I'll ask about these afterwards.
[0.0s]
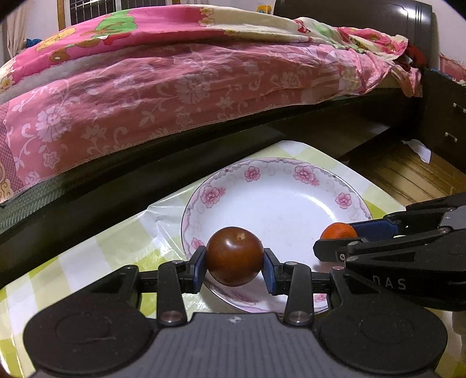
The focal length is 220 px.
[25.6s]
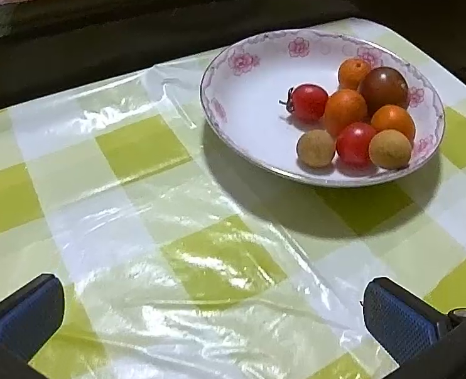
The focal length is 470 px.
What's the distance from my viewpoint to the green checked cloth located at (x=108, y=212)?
~0.292 m
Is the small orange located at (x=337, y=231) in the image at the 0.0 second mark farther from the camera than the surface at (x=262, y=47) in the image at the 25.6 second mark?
No
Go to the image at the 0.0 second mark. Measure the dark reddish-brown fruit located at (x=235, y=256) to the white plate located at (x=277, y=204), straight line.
~0.120 m
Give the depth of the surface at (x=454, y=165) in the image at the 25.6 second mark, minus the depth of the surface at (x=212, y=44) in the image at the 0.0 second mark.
0.095 m
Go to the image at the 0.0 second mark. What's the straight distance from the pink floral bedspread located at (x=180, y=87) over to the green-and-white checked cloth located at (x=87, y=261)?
~0.218 m
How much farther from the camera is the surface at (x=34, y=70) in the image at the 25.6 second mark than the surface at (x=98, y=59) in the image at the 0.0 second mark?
0.180 m
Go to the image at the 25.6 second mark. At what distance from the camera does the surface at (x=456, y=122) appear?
~0.361 m
